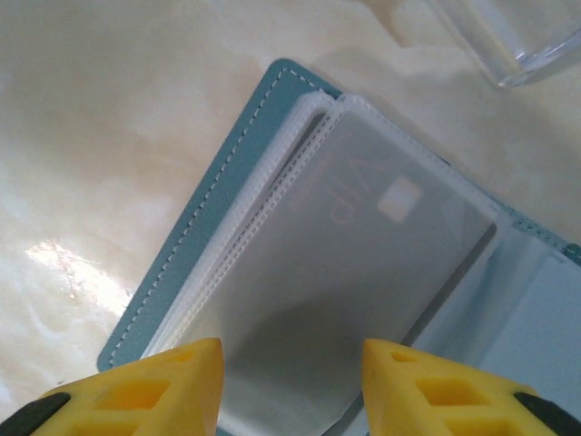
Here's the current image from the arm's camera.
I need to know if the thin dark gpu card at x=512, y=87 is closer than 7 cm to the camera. I can't tell, because I don't see any thin dark gpu card.
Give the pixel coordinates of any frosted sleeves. x=273, y=203
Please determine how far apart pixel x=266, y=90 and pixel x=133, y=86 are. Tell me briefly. roughly 3.8 cm
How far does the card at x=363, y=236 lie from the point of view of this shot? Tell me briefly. 9.6 cm, roughly.
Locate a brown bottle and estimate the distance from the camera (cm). I can't answer that: there isn't a brown bottle in the photo.
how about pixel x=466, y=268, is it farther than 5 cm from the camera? Yes.
